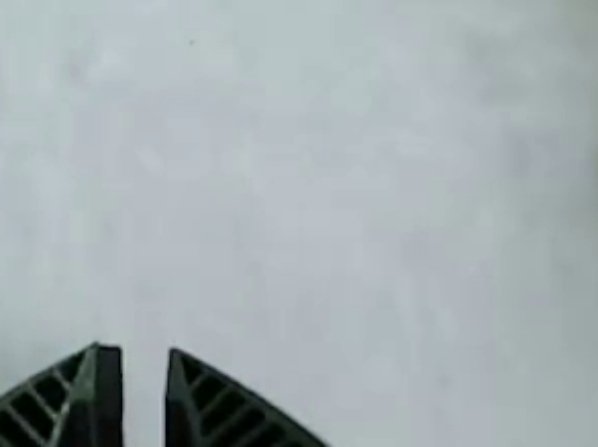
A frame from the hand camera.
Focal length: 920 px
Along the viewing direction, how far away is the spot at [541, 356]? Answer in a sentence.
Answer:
The z-distance from the camera to the spot at [541, 356] is 17.2 cm.
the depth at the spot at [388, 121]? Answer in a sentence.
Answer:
Relative to the camera, the spot at [388, 121] sits at a depth of 19.7 cm.
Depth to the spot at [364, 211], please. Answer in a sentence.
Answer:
The estimated depth of the spot at [364, 211] from the camera is 18.8 cm.
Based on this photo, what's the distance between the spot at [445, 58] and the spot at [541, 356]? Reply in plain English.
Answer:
Straight-line distance, the spot at [445, 58] to the spot at [541, 356]: 6.7 cm.
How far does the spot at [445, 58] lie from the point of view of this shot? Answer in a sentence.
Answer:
From the lens, the spot at [445, 58] is about 20.3 cm away.
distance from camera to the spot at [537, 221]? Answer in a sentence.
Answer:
From the lens, the spot at [537, 221] is about 18.4 cm away.
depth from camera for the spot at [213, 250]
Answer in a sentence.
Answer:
The image puts the spot at [213, 250] at a depth of 18.8 cm.
